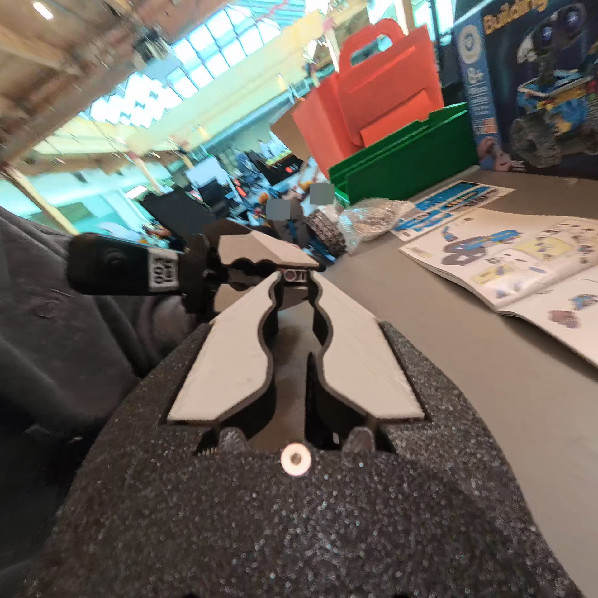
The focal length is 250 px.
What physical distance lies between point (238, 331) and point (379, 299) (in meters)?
0.260

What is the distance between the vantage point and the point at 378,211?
43.0cm

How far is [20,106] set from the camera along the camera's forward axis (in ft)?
12.174

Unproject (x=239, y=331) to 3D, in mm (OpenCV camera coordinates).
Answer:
(-22, 12, 91)

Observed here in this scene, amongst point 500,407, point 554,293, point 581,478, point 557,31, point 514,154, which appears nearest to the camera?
point 581,478

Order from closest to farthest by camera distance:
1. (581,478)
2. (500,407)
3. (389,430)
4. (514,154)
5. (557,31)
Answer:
(389,430) < (581,478) < (500,407) < (557,31) < (514,154)

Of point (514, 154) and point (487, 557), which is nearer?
point (487, 557)

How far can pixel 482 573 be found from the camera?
3.8 centimetres

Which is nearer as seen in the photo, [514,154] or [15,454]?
[15,454]

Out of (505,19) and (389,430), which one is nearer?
(389,430)

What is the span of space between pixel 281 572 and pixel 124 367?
1.178 ft

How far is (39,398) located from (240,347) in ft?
0.944

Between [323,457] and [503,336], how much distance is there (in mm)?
229

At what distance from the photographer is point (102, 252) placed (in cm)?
18.1

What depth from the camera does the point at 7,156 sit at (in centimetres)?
385.3

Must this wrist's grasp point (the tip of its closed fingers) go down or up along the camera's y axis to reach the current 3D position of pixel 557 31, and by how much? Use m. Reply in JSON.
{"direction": "up", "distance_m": 0.264}

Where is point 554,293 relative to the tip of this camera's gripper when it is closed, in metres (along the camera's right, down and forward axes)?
(0.209, 0.011, 0.052)

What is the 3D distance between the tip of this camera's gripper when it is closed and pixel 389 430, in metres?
0.106

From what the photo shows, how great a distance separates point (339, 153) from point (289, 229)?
0.427 metres

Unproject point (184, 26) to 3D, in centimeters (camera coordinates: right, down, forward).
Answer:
(-167.7, -398.9, 366.6)

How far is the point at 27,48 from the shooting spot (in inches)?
116.98

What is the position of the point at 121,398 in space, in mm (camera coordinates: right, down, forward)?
(-215, 121, 305)

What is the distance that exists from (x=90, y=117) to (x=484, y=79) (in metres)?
6.853

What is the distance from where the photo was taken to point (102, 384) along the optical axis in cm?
29.3

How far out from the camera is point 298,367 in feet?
0.948

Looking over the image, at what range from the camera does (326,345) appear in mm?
85

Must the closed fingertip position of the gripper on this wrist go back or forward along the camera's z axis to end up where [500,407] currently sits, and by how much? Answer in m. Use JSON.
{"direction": "forward", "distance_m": 0.020}
